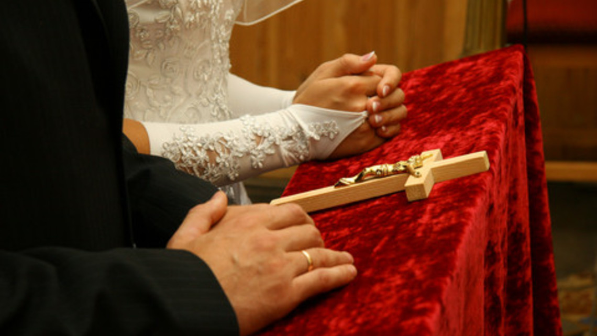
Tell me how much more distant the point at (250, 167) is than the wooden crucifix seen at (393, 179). 0.27 metres.
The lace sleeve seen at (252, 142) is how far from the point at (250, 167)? 0.03 metres.
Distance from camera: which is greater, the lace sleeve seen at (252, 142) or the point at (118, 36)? The lace sleeve seen at (252, 142).
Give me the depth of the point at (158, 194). 1.10 metres.
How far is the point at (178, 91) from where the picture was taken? 1.44 metres.
